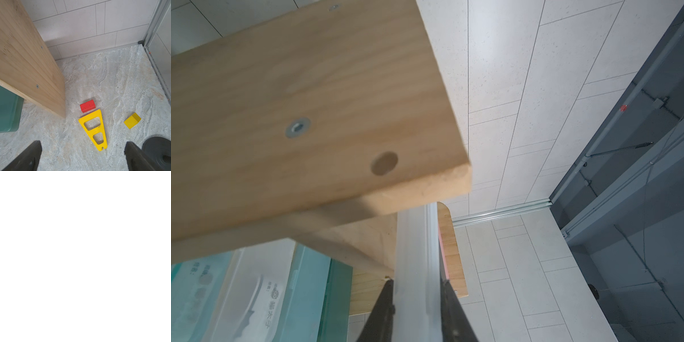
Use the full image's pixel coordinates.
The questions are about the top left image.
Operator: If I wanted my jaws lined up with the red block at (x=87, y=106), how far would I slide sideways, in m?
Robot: 0.016 metres to the right
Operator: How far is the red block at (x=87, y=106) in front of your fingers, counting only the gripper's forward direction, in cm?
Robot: ~25.5 centimetres
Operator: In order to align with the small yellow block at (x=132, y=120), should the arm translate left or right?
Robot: Right
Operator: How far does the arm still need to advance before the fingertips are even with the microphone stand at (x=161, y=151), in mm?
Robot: ~127 millimetres
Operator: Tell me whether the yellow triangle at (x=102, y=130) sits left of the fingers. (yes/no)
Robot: No
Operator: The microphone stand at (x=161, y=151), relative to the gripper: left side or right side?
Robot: Right
